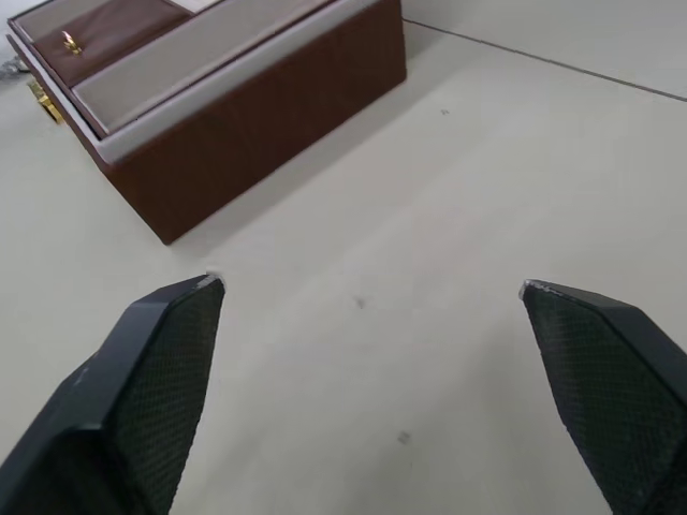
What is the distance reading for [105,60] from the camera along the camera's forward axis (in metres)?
0.211

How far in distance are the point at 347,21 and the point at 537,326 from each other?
0.553 ft

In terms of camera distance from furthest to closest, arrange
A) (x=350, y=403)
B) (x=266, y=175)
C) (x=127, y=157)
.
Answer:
1. (x=266, y=175)
2. (x=127, y=157)
3. (x=350, y=403)

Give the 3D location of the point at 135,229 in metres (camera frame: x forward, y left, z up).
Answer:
(0.220, 0.108, 0.015)

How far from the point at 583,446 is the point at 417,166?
0.149 meters

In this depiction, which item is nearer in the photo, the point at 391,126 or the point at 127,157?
the point at 127,157

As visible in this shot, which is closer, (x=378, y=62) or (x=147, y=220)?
(x=147, y=220)

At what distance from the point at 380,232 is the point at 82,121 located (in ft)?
0.468

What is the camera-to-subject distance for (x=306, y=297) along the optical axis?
0.564 ft

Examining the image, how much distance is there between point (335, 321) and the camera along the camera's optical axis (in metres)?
0.162

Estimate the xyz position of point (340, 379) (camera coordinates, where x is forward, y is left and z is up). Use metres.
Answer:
(0.146, 0.000, -0.043)

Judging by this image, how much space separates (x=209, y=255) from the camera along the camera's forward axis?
0.199 m

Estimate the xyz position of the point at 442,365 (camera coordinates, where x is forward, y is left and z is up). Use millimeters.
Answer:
(138, -34, -36)

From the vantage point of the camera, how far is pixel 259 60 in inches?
7.25

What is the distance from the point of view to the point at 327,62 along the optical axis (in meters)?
0.203

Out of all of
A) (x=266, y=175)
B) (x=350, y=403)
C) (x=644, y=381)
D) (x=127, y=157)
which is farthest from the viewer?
(x=266, y=175)

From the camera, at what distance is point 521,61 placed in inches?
9.24

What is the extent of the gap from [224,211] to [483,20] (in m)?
0.206

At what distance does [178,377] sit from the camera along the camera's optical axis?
0.240ft

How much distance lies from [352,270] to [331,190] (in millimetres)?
51

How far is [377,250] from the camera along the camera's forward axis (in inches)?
7.03

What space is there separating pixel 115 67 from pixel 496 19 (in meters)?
0.227

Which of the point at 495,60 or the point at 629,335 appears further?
the point at 495,60
